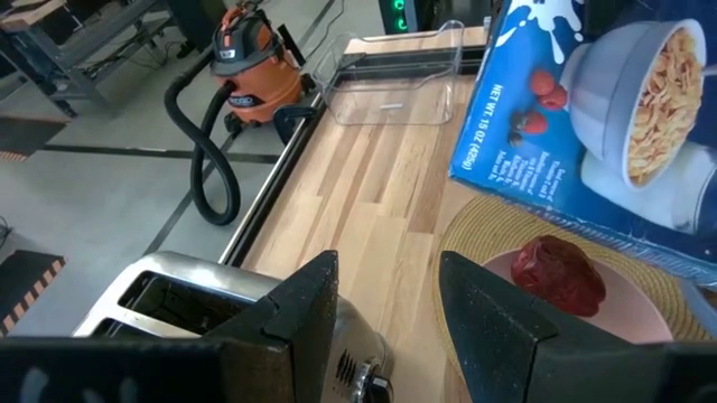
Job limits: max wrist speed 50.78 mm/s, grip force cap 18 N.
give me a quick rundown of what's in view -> A wooden worktop with a metal toaster at the lower left, a blue cereal box at the upper right and a clear plastic bin at the far end. A wrinkled dark red item sits on a pink plate on a woven mat. An orange and black shop vacuum stands on the grey floor beyond the table.
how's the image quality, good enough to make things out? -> Yes, it's evenly lit and mostly clear, with a little softness overall.
Order pixel [155, 212] and pixel [532, 232] by distance to the camera: which is closest? -> Pixel [532, 232]
is the red fruit at [558, 274] further away than 64 centimeters from cam -> Nope
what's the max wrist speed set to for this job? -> The max wrist speed is 50.78 mm/s.
Depth-wise, which is further back, pixel [27, 109] or pixel [378, 216]? -> Pixel [27, 109]
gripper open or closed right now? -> Open, nothing between the fingers
